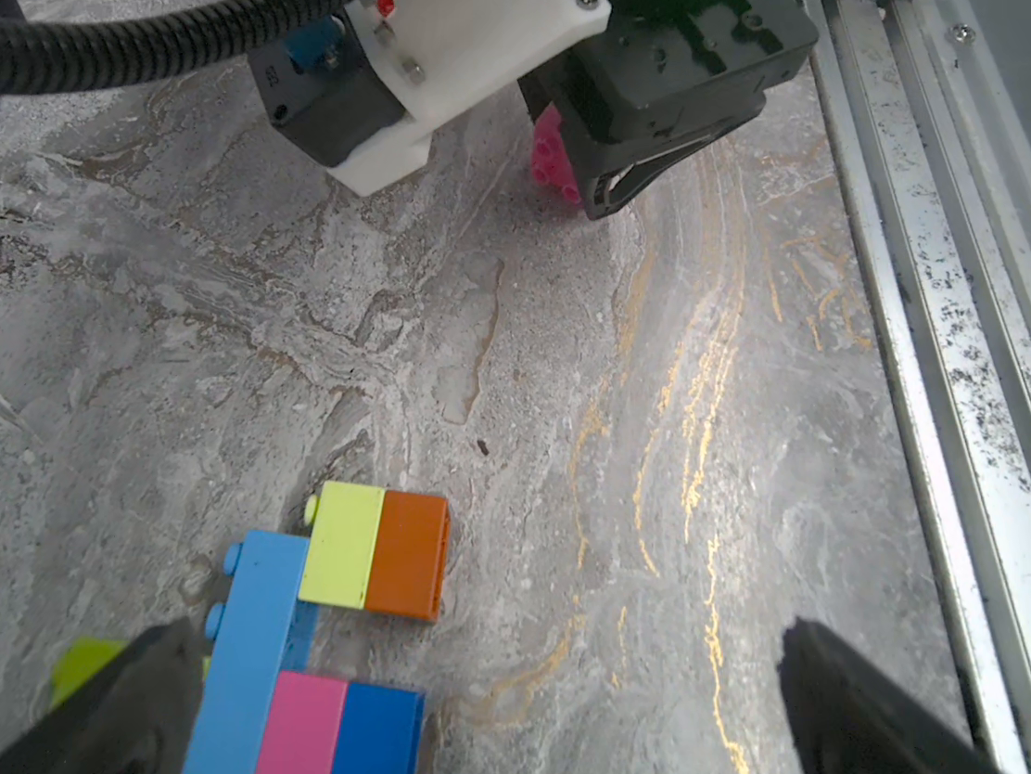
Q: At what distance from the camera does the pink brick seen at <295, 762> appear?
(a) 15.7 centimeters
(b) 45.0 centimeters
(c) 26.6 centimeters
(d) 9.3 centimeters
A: a
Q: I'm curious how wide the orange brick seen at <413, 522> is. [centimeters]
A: 2.1 centimeters
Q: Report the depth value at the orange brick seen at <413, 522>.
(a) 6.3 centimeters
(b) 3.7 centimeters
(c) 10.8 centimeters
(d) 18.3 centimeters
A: d
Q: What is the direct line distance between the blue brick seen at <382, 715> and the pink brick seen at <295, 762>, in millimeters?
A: 23 millimeters
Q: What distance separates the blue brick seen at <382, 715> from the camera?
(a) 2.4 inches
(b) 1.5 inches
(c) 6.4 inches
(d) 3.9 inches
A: c
